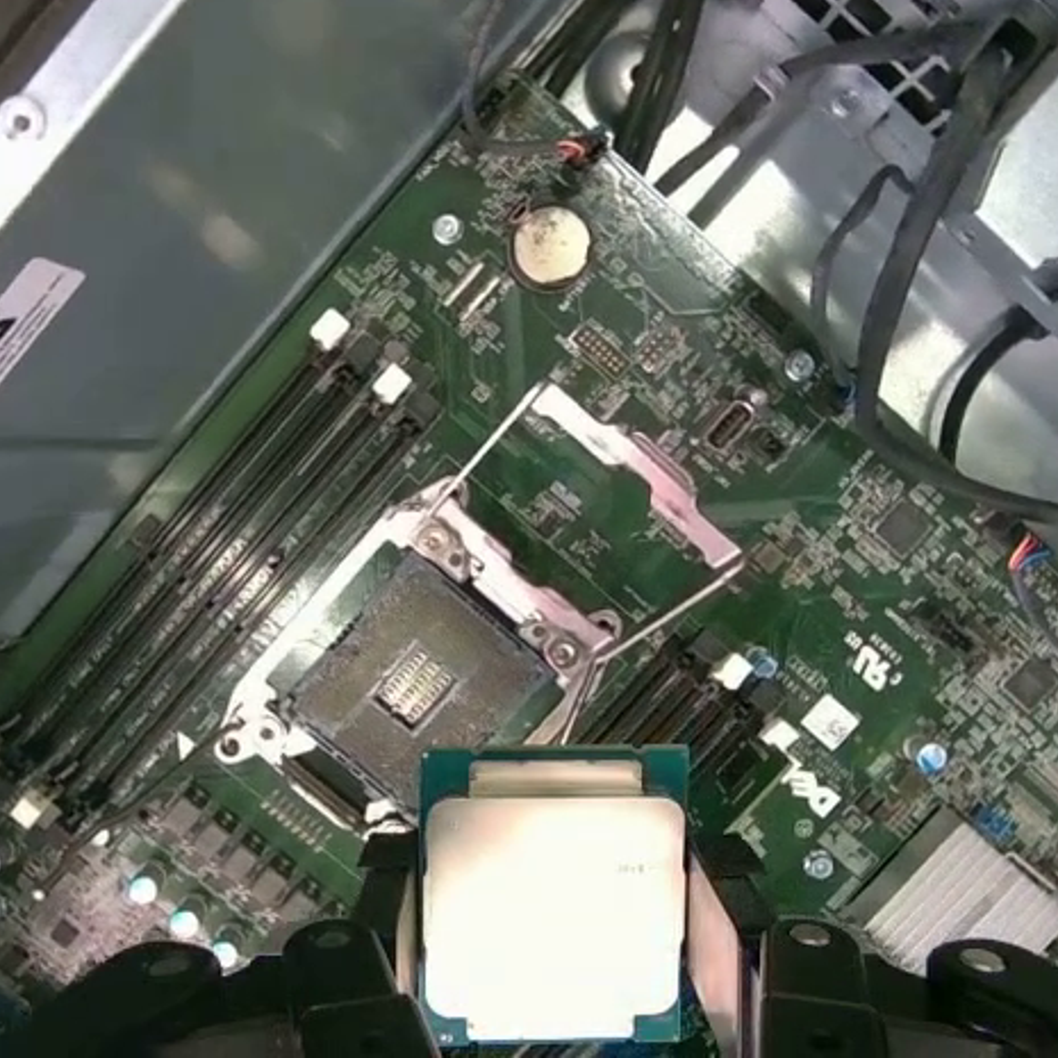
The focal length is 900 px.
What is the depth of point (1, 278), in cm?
12.2
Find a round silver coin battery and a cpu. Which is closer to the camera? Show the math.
Round silver coin battery: pixel (554, 244), depth ≈ 23.5 cm
Cpu: pixel (554, 913), depth ≈ 14.4 cm
Depths: 14.4 < 23.5
Closer: cpu
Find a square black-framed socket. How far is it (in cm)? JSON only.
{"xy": [415, 697], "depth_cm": 25.1}
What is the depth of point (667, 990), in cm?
14.7
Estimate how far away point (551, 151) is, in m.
0.238
